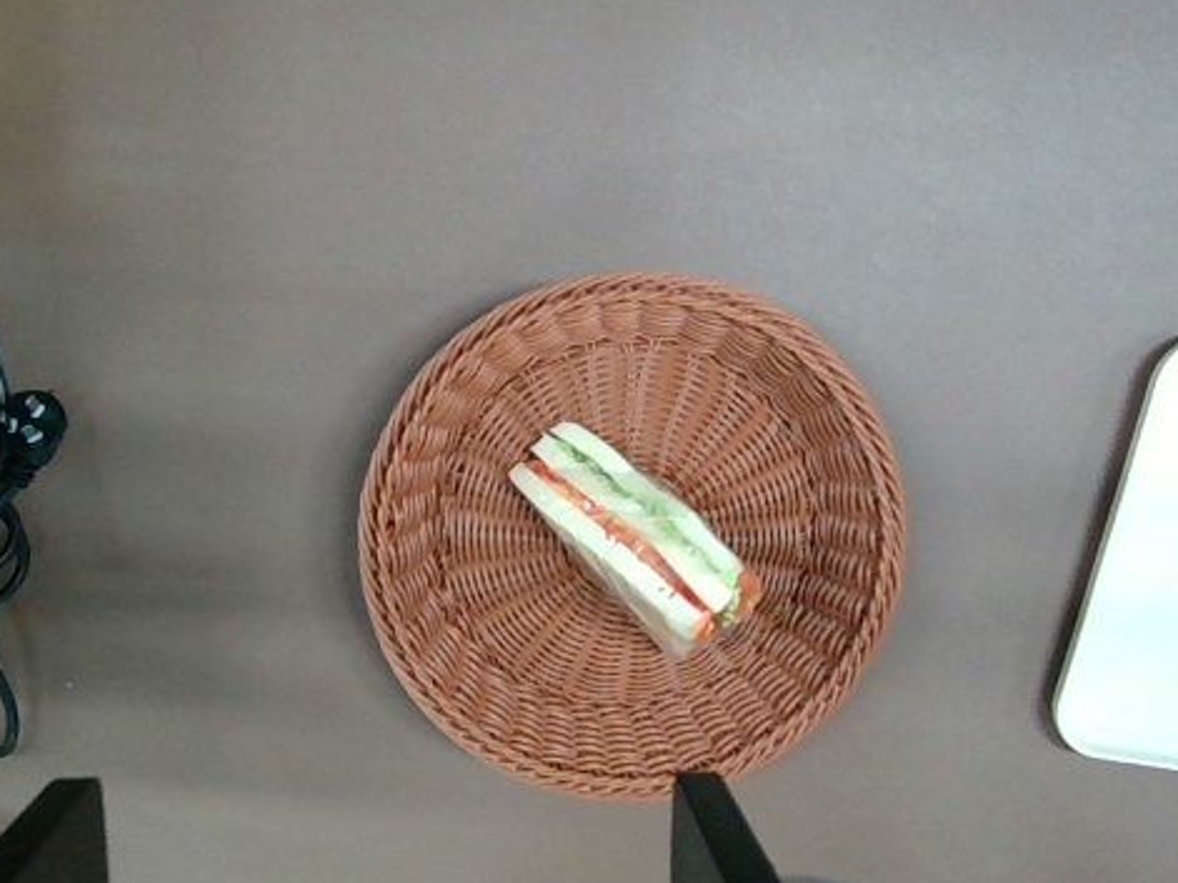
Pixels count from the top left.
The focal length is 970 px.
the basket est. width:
29.3 cm
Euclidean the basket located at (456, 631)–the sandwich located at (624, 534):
12.8 cm
